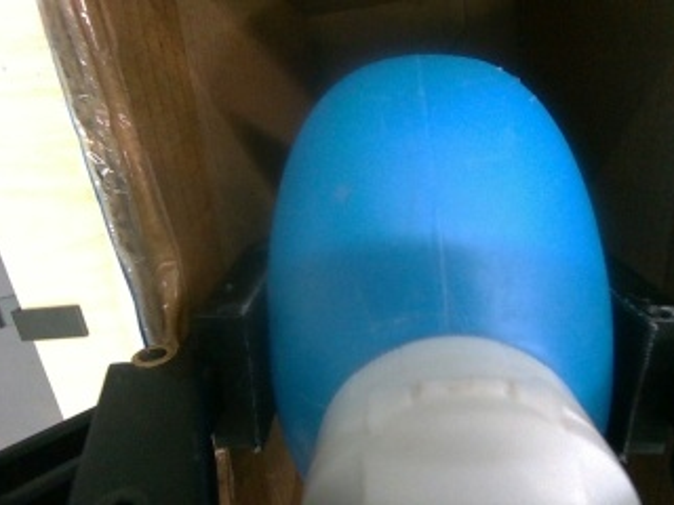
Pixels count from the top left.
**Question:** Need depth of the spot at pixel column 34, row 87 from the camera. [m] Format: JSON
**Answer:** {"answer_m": 0.249}

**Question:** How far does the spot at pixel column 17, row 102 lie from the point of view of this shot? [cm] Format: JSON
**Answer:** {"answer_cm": 25.3}

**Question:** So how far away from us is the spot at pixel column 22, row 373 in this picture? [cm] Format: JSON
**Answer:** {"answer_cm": 114.9}

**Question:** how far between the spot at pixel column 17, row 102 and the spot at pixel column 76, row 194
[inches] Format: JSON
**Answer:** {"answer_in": 2.1}

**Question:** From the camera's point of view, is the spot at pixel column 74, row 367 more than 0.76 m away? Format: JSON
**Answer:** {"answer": false}

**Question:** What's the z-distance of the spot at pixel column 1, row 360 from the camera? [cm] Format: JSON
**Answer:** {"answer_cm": 114.6}

